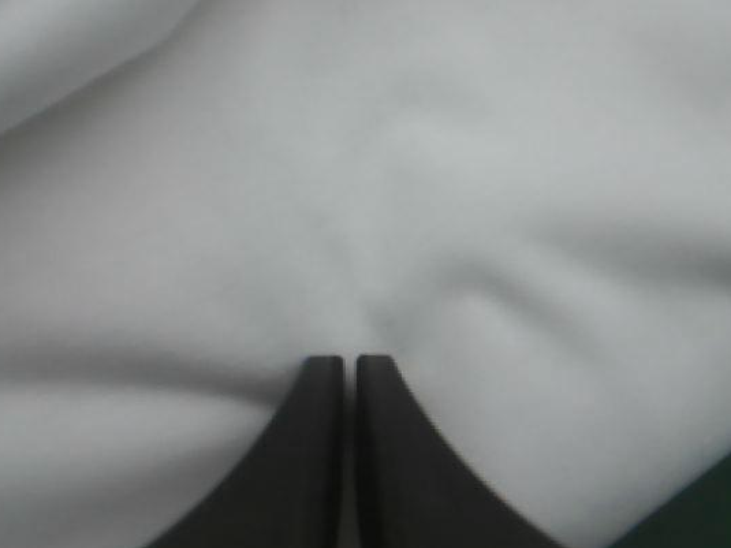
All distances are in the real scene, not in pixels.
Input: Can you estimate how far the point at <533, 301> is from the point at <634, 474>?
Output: My estimate is 3.8 cm.
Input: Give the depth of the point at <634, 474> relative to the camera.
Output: Close to 13.5 cm.
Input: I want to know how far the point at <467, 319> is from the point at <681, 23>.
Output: ~8.1 cm
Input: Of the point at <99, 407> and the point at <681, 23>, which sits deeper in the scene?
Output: The point at <681, 23> sits farther back.
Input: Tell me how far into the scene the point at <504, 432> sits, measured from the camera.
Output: It's about 13.1 cm away.
